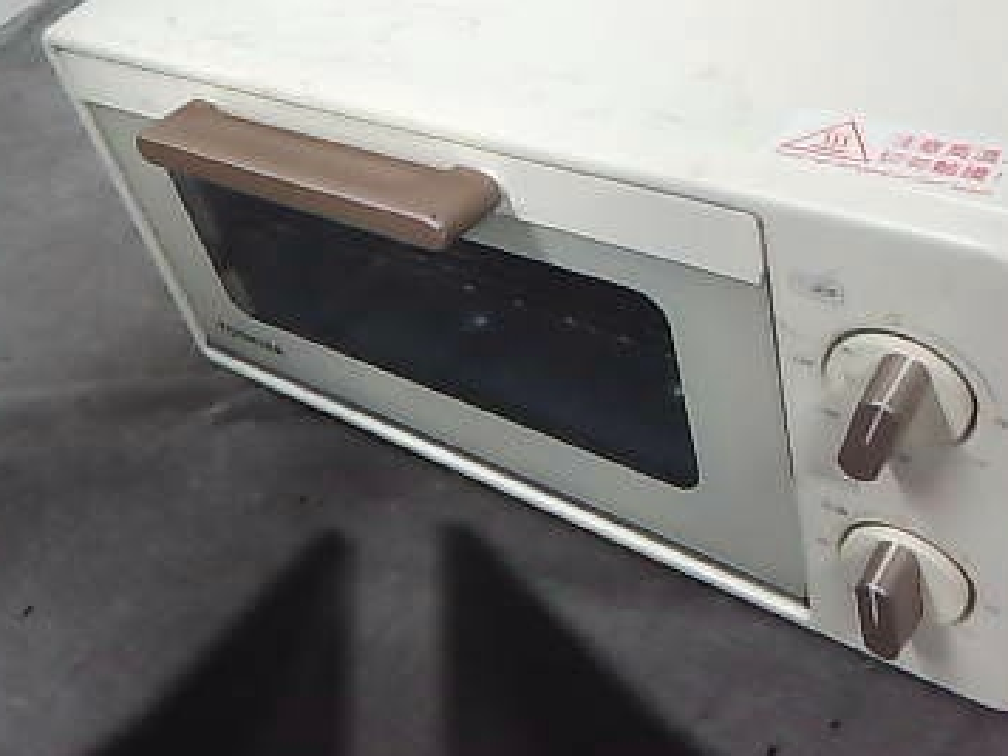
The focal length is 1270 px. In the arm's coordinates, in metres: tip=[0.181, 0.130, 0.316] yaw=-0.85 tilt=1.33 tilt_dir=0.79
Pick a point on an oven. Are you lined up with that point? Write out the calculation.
Oven: at (678, 72)
Where the gripper would land if lowered vertically: below the image
Error right in the image ~ 0.057 m
Error up in the image ~ 0.230 m
Image right, in the arm's axes = (cos(yaw), sin(yaw)) = (cos(-0.85), sin(-0.85)) = (0.660, -0.751)
Image up, in the arm's axes = (-sin(yaw), cos(yaw)) = (0.751, 0.660)
Move = error right * image right + error up * image up = 0.057 * (0.660, -0.751) + 0.230 * (0.751, 0.660) = (0.210, 0.109) m
Target = tip + move = (0.181, 0.130) + (0.210, 0.109) = (0.391, 0.239) m
Distance to move = sqrt(0.210**2 + 0.109**2) = 0.237 m
Lined up (within 0.02 m)? 0.237 >= 0.02, so no
